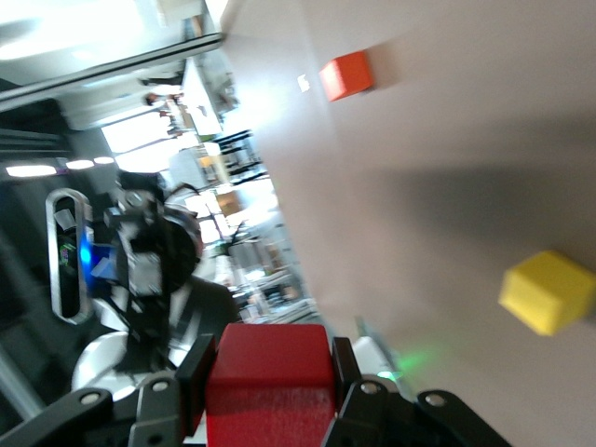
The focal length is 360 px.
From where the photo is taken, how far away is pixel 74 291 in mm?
298

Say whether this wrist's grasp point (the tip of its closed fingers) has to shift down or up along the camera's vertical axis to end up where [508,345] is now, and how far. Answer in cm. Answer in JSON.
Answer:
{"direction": "down", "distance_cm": 9.0}

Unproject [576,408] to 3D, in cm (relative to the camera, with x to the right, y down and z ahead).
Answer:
(29.5, 19.6, 38.2)

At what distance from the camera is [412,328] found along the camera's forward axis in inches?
27.39

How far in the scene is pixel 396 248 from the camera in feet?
2.06

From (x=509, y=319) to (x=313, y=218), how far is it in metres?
0.66

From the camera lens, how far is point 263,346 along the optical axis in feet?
0.50

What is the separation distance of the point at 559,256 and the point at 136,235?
1.203 ft

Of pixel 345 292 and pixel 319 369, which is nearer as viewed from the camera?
pixel 319 369

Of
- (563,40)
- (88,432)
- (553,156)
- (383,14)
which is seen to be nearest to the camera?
(88,432)

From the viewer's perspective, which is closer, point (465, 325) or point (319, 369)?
point (319, 369)

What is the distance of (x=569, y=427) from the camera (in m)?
0.40

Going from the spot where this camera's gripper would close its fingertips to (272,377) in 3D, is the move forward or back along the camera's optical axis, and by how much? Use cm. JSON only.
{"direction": "back", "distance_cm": 3.2}

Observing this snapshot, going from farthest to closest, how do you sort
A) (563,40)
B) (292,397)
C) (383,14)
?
1. (383,14)
2. (563,40)
3. (292,397)

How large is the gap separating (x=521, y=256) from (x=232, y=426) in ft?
1.15

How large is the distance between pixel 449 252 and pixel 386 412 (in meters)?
0.42

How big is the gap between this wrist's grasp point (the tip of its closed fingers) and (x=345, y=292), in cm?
87.5

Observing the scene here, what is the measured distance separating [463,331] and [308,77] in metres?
0.52

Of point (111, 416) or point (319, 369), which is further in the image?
point (319, 369)

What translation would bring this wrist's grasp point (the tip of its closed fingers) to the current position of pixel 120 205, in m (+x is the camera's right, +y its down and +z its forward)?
(-0.127, -0.075, 0.110)

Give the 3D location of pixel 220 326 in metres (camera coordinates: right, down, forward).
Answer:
(-0.067, 0.085, 0.303)

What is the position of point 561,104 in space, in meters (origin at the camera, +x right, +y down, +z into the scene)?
(0.200, -0.092, 0.274)

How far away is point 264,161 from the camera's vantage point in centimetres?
133.0

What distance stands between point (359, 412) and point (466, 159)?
13.92 inches

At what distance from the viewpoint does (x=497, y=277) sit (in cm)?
41.5

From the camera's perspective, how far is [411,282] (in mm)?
625

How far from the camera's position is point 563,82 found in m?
0.27
